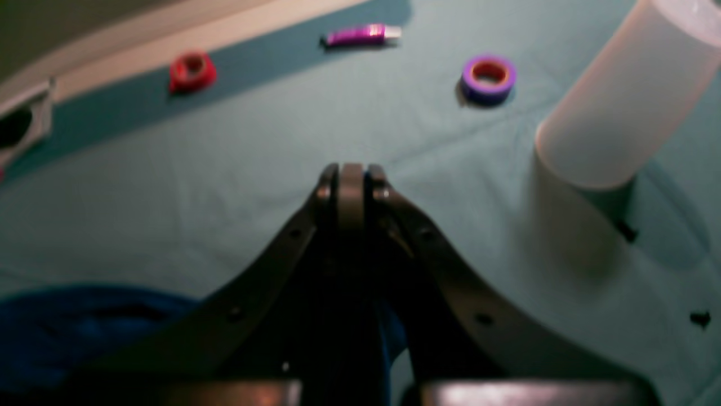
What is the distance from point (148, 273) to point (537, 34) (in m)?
0.466

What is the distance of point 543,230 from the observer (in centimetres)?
24.6

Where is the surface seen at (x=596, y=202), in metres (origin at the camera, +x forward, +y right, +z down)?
(0.253, 0.194, -0.002)

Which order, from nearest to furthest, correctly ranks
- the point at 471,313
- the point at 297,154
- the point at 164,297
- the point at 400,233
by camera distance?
the point at 471,313 → the point at 400,233 → the point at 164,297 → the point at 297,154

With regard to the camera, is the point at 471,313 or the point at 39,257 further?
the point at 39,257

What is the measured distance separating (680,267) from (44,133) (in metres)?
0.626

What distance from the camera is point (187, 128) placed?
0.332 meters

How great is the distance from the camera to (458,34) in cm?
36.0

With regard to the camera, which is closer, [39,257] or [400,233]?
[400,233]

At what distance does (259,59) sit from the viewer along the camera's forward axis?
0.370 metres

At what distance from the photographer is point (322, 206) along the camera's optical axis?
94mm

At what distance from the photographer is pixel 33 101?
1.244ft

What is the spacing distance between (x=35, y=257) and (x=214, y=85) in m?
0.241

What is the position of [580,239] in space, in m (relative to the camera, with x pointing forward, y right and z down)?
(0.241, 0.172, 0.027)

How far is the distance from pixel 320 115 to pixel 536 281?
0.246 m

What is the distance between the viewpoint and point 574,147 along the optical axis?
0.805 ft

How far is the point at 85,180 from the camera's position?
1.035ft

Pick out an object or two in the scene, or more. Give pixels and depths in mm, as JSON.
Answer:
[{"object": "white cylinder", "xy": [625, 101], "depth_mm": 203}, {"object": "t-shirt", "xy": [68, 327], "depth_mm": 234}]
